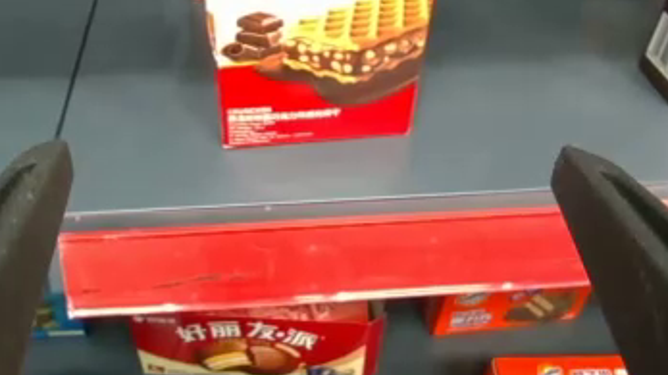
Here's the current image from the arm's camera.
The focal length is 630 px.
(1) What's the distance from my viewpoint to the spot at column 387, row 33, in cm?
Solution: The spot at column 387, row 33 has a depth from the camera of 28.4 cm.
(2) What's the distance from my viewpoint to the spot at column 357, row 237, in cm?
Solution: The spot at column 357, row 237 has a depth from the camera of 28.8 cm.
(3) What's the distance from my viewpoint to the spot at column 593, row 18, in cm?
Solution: The spot at column 593, row 18 has a depth from the camera of 41.8 cm.
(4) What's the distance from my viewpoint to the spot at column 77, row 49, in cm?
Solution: The spot at column 77, row 49 has a depth from the camera of 36.5 cm.
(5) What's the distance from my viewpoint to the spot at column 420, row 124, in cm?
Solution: The spot at column 420, row 124 has a depth from the camera of 33.3 cm.
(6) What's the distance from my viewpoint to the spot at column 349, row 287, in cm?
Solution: The spot at column 349, row 287 has a depth from the camera of 29.2 cm.
